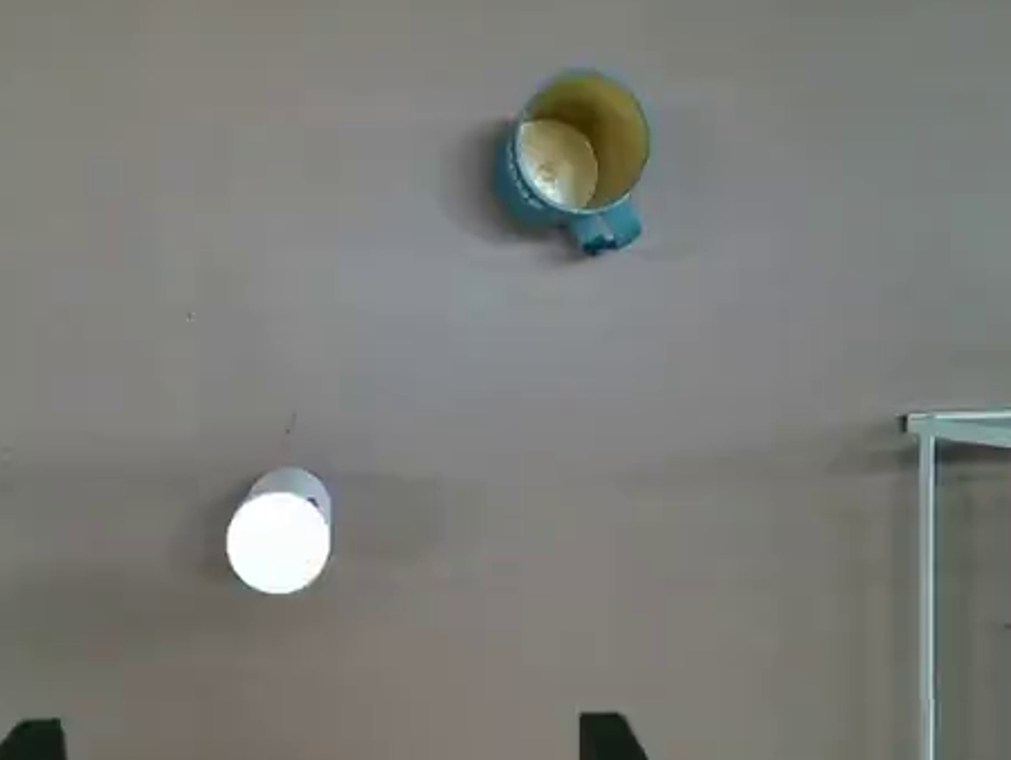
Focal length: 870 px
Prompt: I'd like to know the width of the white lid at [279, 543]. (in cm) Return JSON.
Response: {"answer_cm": 5.7}

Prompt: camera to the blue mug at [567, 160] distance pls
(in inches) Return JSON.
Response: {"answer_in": 22.9}

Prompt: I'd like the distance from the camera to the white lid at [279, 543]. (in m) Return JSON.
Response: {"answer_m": 0.491}

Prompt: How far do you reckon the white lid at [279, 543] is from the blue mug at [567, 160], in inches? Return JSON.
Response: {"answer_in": 12.4}

